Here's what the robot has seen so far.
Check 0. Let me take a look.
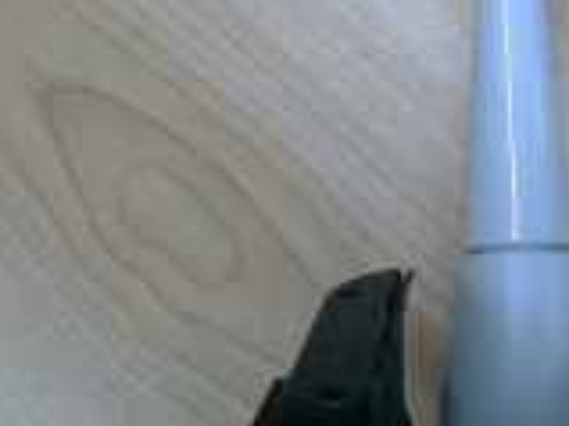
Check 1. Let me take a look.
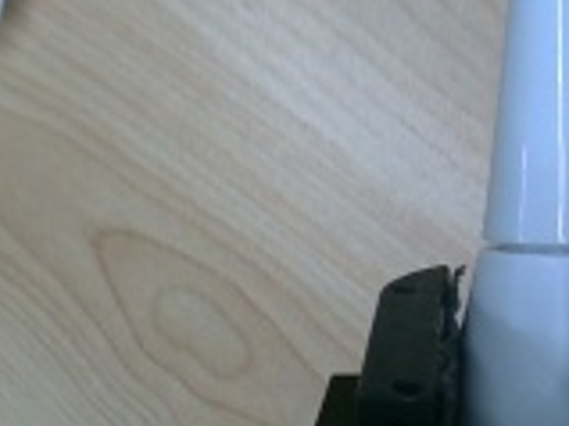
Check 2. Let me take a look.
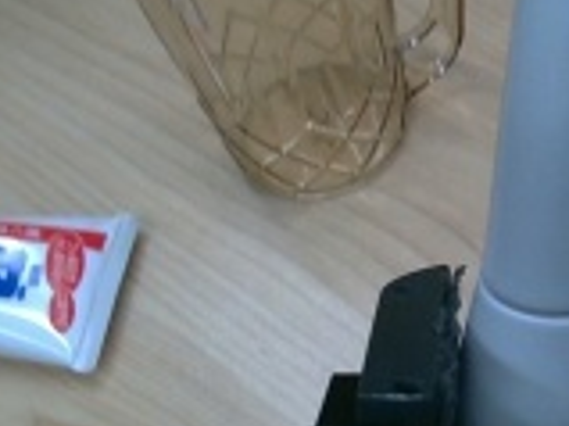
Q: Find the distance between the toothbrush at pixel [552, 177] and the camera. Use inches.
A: Relative to the camera, the toothbrush at pixel [552, 177] sits at a depth of 3.0 inches.
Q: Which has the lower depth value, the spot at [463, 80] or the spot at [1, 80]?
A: Comparing how far the spot at [463, 80] and the spot at [1, 80] are from the camera, the nearer is the spot at [463, 80].
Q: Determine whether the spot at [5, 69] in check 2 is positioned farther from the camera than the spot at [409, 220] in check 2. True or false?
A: true
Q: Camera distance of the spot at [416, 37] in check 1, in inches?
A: Along the camera's viewing axis, the spot at [416, 37] in check 1 is 6.5 inches out.
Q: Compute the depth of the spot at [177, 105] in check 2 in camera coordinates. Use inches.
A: The spot at [177, 105] in check 2 is at a depth of 13.4 inches.
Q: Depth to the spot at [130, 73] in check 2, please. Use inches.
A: The camera's distance to the spot at [130, 73] in check 2 comes out to 14.1 inches.
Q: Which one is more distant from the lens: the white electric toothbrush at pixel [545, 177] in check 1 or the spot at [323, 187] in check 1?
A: Between the spot at [323, 187] in check 1 and the white electric toothbrush at pixel [545, 177] in check 1, the one that lies farther from the camera is the spot at [323, 187] in check 1.
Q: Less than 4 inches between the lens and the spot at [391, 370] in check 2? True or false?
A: true
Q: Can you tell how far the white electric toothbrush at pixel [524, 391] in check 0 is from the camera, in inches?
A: The range from the camera to the white electric toothbrush at pixel [524, 391] in check 0 is 3.1 inches.
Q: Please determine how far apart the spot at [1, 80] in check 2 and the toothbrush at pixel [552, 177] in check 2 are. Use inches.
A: Between the spot at [1, 80] in check 2 and the toothbrush at pixel [552, 177] in check 2, the distance is 13.3 inches.
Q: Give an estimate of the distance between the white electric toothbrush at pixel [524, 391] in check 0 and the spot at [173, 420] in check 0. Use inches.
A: The actual distance between the white electric toothbrush at pixel [524, 391] in check 0 and the spot at [173, 420] in check 0 is close to 2.6 inches.
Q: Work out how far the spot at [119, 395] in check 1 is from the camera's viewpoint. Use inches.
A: From the lens, the spot at [119, 395] in check 1 is about 6.6 inches away.
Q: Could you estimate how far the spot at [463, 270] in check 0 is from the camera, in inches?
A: From the look of it, the spot at [463, 270] in check 0 is 3.5 inches from the camera.
